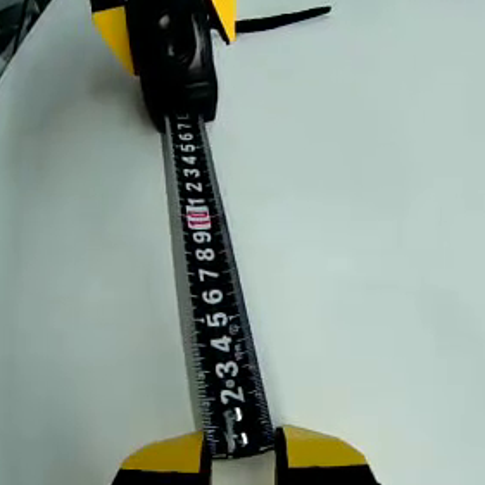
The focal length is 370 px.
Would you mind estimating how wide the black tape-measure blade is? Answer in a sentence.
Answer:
The physical width of the black tape-measure blade comes out to 1.0 inches.
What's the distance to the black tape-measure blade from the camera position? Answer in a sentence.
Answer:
The depth at the black tape-measure blade is 4.5 inches.
